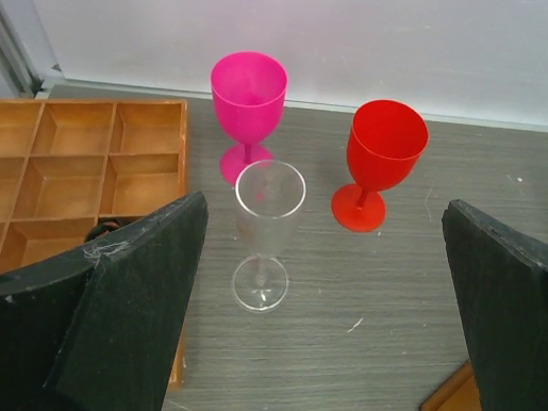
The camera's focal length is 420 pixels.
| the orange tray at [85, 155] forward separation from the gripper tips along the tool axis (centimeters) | 23.1 |
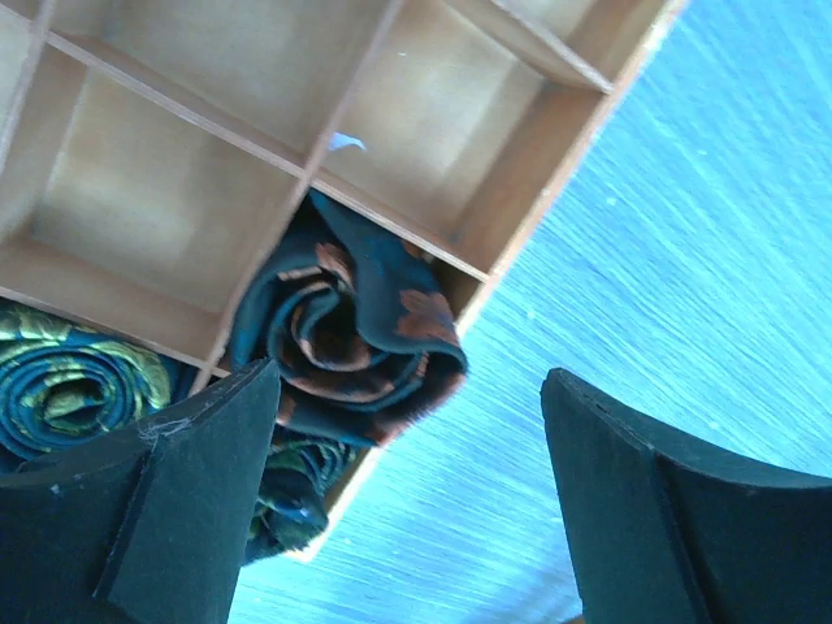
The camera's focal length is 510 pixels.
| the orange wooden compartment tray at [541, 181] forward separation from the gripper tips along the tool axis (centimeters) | 8.9 |
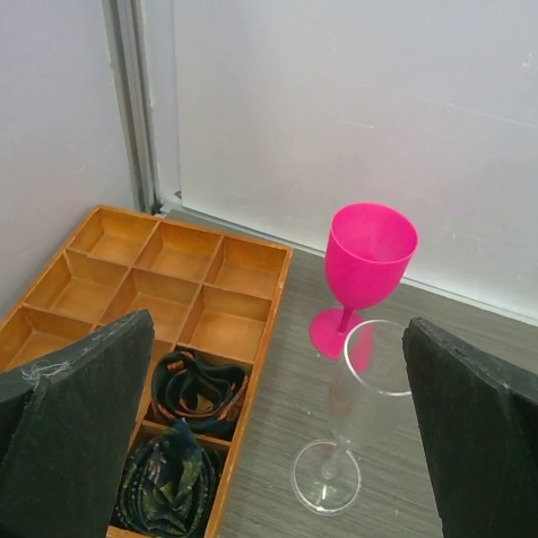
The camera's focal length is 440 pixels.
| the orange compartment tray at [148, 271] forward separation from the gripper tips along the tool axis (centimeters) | 24.0 |
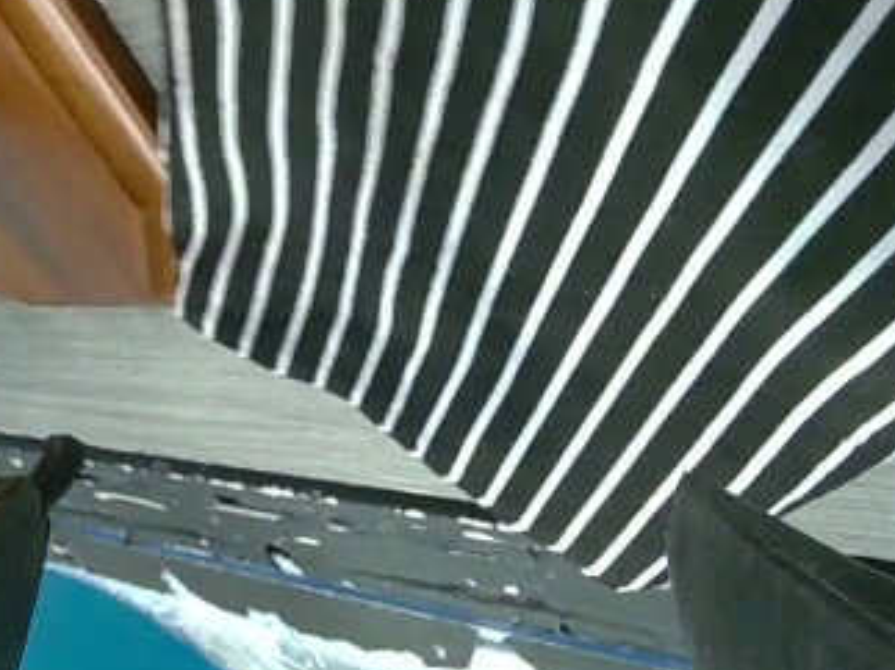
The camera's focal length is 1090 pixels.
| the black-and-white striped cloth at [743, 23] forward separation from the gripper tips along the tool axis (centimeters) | 3.3 |
